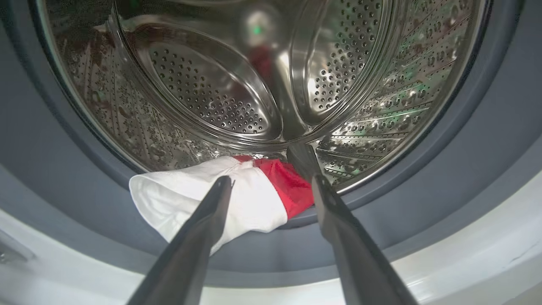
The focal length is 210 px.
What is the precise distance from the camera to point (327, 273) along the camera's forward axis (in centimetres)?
17.9
